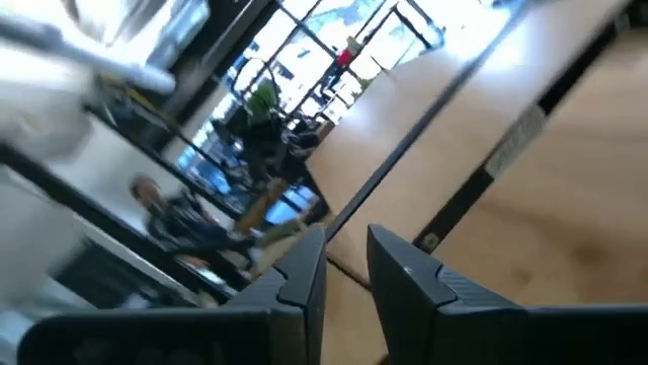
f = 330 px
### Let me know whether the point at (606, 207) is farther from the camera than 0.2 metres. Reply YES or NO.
YES

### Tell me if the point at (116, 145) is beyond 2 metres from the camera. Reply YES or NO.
YES

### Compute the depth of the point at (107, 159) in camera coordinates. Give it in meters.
3.33 metres

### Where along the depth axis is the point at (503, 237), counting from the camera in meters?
0.31 metres

